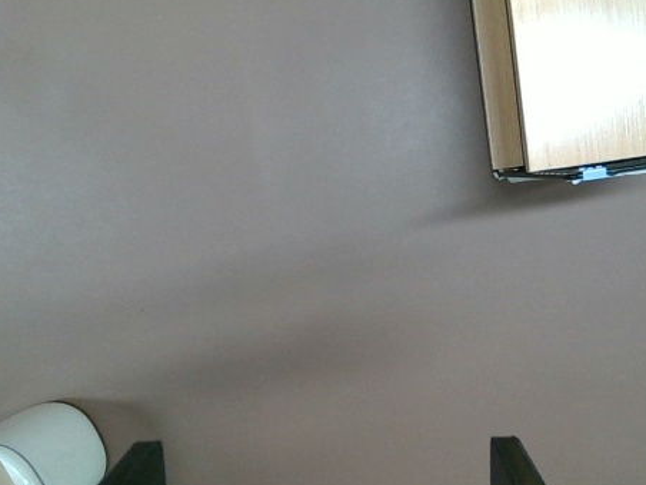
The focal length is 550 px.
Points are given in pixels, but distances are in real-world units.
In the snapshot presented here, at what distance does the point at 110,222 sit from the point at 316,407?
1.038ft

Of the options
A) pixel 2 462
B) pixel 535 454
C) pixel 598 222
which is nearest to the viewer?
pixel 2 462

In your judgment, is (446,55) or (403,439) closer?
(446,55)

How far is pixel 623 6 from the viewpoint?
1.356 feet

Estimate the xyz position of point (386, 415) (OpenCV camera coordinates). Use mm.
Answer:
(75, 202, 637)

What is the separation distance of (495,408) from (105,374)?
458mm

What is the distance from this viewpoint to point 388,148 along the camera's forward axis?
0.601 meters

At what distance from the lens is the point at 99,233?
2.123ft

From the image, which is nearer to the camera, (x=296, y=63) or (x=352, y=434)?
(x=296, y=63)

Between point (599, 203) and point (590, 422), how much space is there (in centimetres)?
25.4

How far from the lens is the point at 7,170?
0.650 metres

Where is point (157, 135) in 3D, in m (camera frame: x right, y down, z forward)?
(-0.182, -0.119, 0.626)

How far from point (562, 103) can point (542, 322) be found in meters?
0.276

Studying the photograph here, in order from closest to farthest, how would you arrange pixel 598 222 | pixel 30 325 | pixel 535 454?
pixel 598 222 < pixel 535 454 < pixel 30 325

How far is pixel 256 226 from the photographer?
62.7 centimetres

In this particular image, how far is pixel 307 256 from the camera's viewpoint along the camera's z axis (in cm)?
62.5

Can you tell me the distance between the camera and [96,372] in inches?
26.29

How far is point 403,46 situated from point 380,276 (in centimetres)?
25.2

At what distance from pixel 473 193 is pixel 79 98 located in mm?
449

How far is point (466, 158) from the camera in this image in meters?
0.593

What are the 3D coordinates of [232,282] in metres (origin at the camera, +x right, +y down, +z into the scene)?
(-0.102, 0.045, 0.637)

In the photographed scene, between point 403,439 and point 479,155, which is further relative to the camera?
point 403,439

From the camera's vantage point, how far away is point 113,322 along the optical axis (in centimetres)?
65.8
